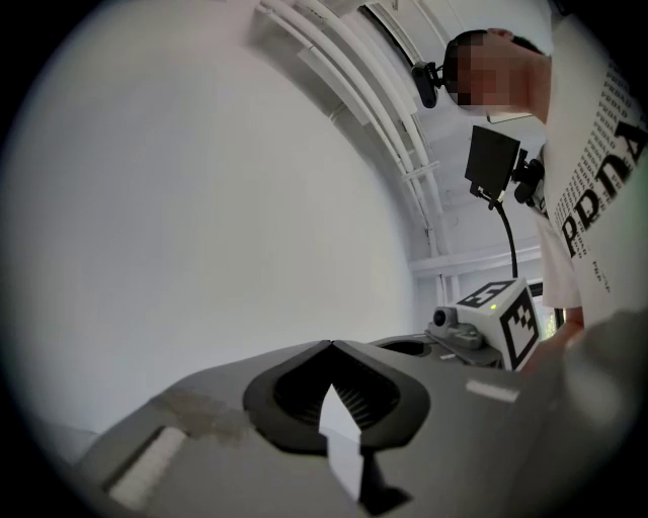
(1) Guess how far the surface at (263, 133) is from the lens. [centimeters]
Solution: 50.7 centimetres
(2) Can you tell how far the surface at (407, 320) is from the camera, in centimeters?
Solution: 137.5 centimetres
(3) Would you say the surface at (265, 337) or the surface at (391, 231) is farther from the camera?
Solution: the surface at (391, 231)
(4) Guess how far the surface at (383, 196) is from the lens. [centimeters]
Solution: 140.2 centimetres
